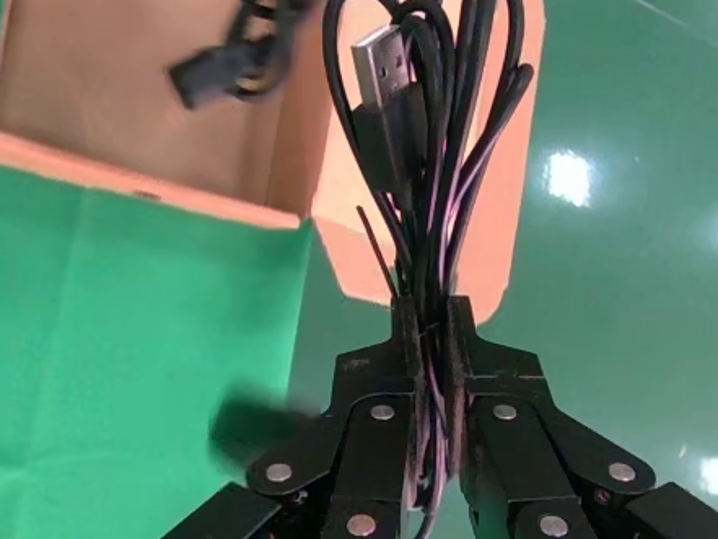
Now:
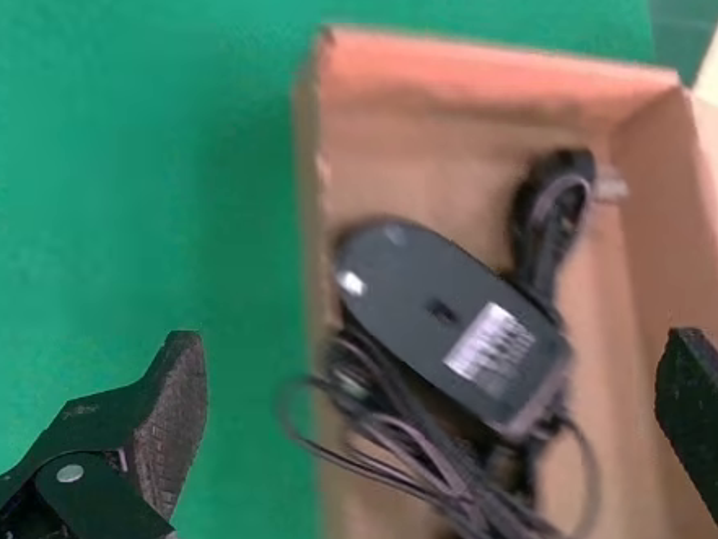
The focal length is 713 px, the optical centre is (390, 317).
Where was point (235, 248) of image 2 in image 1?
out of view
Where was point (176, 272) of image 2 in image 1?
out of view
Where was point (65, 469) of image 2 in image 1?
on the gripper
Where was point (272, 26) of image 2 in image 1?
out of view
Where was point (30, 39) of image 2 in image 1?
out of view
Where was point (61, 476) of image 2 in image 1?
on the gripper
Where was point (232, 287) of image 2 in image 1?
out of view
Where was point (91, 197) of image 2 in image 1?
out of view
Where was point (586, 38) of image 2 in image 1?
out of view
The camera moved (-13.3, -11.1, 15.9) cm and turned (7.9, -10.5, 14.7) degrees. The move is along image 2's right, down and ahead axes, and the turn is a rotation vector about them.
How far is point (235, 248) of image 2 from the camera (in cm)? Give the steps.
Match in image 1: out of view, so can't triangulate
Depth by eye ≈ 28.2 cm
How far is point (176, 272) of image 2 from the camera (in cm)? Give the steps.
Match in image 1: out of view, so can't triangulate
Depth by eye ≈ 27.2 cm
